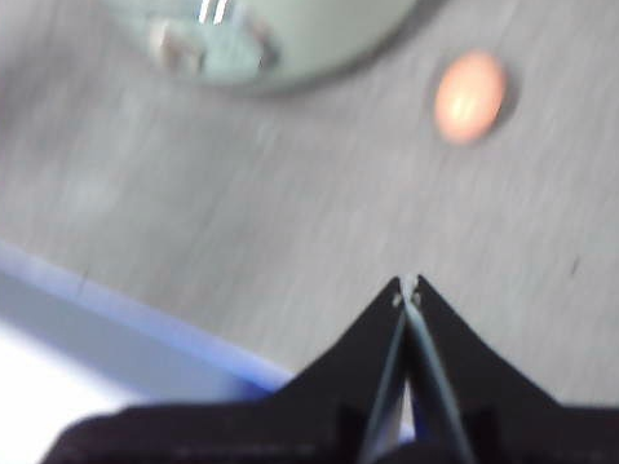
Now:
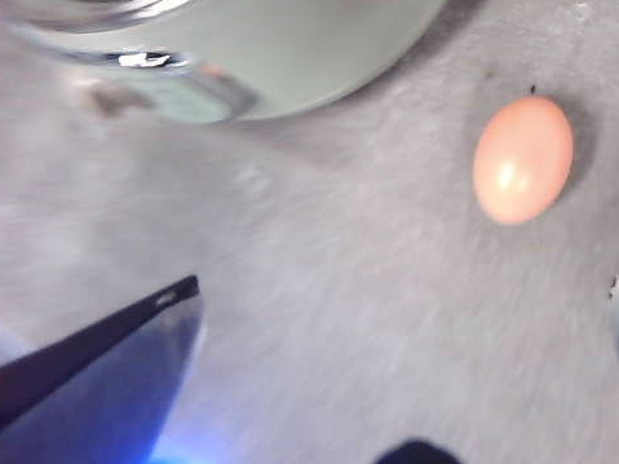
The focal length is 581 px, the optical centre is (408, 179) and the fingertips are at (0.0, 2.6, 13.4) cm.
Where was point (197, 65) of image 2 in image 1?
[249, 13]
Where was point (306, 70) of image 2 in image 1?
[325, 31]
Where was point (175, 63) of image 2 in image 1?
[235, 11]
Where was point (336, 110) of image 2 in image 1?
[333, 83]
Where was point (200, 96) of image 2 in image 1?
[243, 44]
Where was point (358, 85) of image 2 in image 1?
[353, 55]
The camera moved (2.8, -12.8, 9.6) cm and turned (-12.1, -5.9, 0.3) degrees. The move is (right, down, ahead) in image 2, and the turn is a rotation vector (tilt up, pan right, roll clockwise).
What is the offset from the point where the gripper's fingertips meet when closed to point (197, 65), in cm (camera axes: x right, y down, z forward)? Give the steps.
In image 1: (249, 13)
Lens distortion: small
Corrected for the turn = (249, 13) rotated by (12.1, 5.9, -0.3) degrees = (300, -124)
Shift in y = -124 − 65 = -189 px
Pixels from centre = -124 − 179 = -303 px
Depth = (focal length × move down − pixels from centre × move ahead) ÷ shift = (581 × (-12.8) − (-303) × 9.6) ÷ (-189) = (-7436.8 − (-2908.8)) ÷ (-189) = -4528 ÷ (-189) = 24.0 cm
Right of the camera = (x − centre x) × depth ÷ focal length = (197 − 408) × 24.0 ÷ 581 = -8.7 cm
Down from the camera = (y − centre y) × depth ÷ focal length = (65 − 179) × 24.0 ÷ 581 = -4.7 cm
Offset = (right, down, depth) − fingertips = (-8.7, -4.7, 24.0) − (0.0, 2.6, 13.4) = (-8.7, -7.3, 10.6) cm
Would closing now pinch that exact spot? no
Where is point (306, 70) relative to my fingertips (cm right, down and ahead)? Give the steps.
In image 1: (325, 31)
Lens distortion: small
Corrected for the turn = (325, 31) rotated by (12.1, 5.9, -0.3) degrees = (380, -107)
Shift in y = -107 − 70 = -177 px
Pixels from centre = -107 − 179 = -286 px
Depth = (focal length × move down − pixels from centre × move ahead) ÷ shift = (581 × (-12.8) − (-286) × 9.6) ÷ (-177) = (-7436.8 − (-2745.6)) ÷ (-177) = -4691.2 ÷ (-177) = 26.5 cm
Right of the camera = (x − centre x) × depth ÷ focal length = (306 − 408) × 26.5 ÷ 581 = -4.7 cm
Down from the camera = (y − centre y) × depth ÷ focal length = (70 − 179) × 26.5 ÷ 581 = -5.0 cm
Offset = (right, down, depth) − fingertips = (-4.7, -5.0, 26.5) − (0.0, 2.6, 13.4) = (-4.7, -7.6, 13.1) cm
Would closing now pinch that exact spot? no
